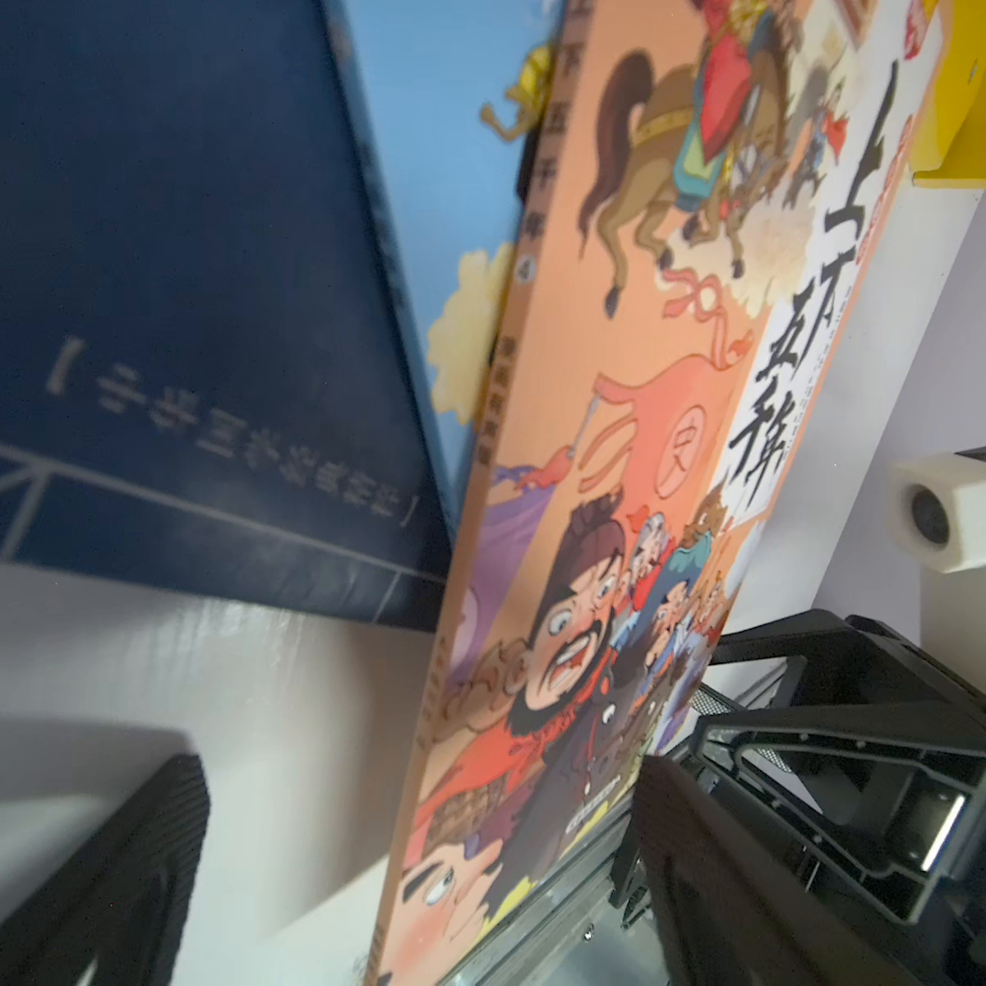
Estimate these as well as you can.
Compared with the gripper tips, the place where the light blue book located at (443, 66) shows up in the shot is higher.
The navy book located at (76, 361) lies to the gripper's left.
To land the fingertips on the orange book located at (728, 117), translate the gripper 5 cm to the right, 10 cm up and 4 cm forward.
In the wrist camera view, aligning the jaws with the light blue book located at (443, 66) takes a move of 0 cm to the right and 10 cm up.
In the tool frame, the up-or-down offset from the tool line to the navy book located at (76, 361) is 7 cm up.
